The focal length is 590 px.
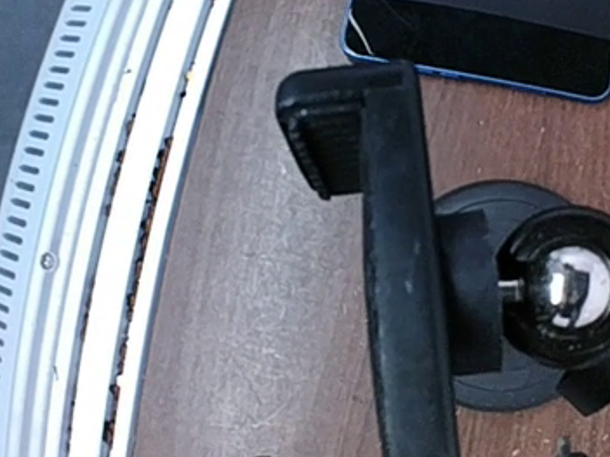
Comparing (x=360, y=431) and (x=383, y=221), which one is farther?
(x=360, y=431)

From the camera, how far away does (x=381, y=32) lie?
299 mm

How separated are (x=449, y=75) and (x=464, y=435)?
0.183m

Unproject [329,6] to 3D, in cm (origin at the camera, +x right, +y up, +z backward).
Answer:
(1.2, 12.5, -31.8)

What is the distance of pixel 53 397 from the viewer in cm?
33.0

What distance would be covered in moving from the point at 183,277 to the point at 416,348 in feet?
0.836

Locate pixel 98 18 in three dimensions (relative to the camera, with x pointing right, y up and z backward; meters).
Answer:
(-0.139, 0.132, -0.355)

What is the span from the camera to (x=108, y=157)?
339mm

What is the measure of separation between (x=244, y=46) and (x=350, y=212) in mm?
116

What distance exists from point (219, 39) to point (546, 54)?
185 millimetres

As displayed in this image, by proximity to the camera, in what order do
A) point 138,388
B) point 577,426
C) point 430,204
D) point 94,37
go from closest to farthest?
1. point 430,204
2. point 577,426
3. point 138,388
4. point 94,37

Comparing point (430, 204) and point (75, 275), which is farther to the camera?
point (75, 275)

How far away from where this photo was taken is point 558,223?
9.0cm

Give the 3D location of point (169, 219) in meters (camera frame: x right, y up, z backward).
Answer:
(-0.076, 0.004, -0.325)

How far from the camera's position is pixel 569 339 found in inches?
3.44

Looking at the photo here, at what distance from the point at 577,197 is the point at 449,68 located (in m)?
0.093

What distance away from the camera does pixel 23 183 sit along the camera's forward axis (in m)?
0.352

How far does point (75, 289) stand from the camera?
33.3cm

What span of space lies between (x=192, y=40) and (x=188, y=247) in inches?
4.80

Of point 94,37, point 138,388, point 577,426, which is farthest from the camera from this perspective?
point 94,37

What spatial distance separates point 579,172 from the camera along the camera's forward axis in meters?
0.271

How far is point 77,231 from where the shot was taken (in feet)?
1.108

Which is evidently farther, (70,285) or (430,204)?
(70,285)
